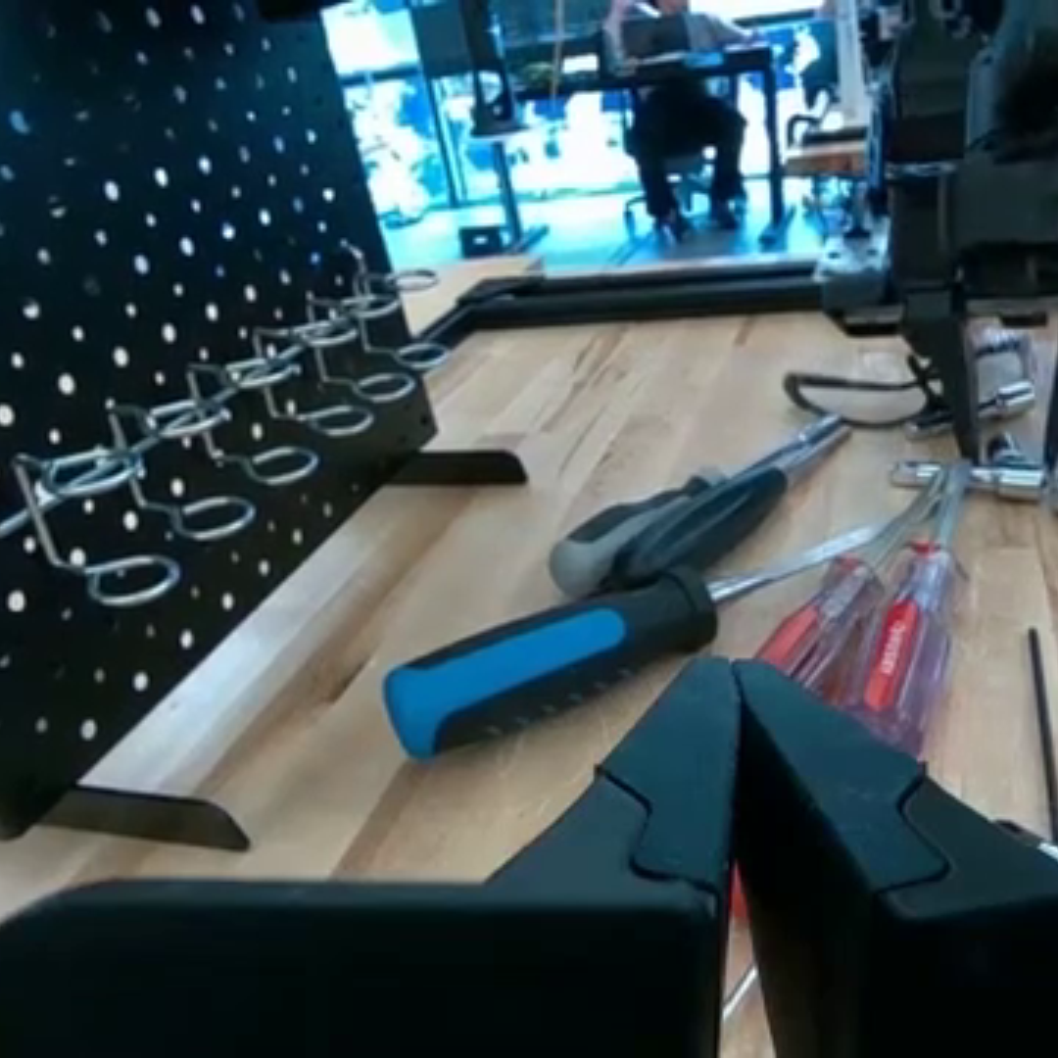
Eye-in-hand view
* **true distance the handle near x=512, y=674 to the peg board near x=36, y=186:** 21.9 cm
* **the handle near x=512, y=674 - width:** 3.5 cm
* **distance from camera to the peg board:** 30.0 cm
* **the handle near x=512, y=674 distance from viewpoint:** 32.9 cm
